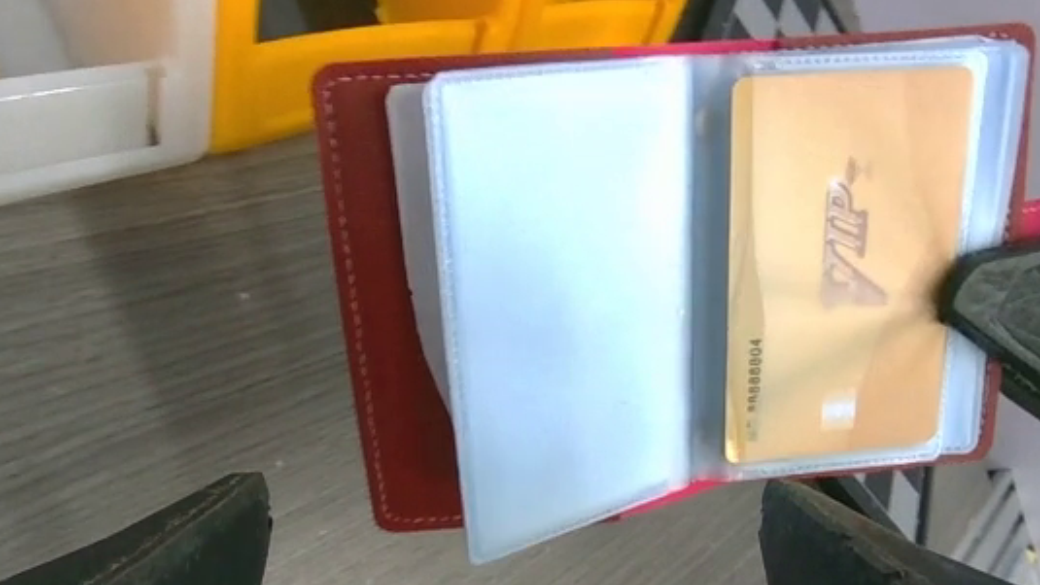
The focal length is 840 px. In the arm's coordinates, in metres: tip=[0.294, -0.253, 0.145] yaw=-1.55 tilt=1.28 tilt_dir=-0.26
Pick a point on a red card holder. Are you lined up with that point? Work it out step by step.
Red card holder: pixel (374, 311)
Where the gripper would land if lowered vertically: (368, 520)
Error right in the picture ~ -0.015 m
Error up in the picture ~ 0.038 m
Picture right, in the arm's axes = (cos(yaw), sin(yaw)) = (cos(-1.55), sin(-1.55)) = (0.021, -1.000)
Picture up, in the arm's axes = (-sin(yaw), cos(yaw)) = (1.000, 0.021)
Move = error right * picture right + error up * picture up = -0.015 * (0.021, -1.000) + 0.038 * (1.000, 0.021) = (0.038, 0.016) m
New position = tip + move = (0.294, -0.253) + (0.038, 0.016) = (0.332, -0.237) m
Distance to move = sqrt(0.038**2 + 0.016**2) = 0.041 m
Lined up (within 0.02 m)? 0.041 >= 0.02, so no
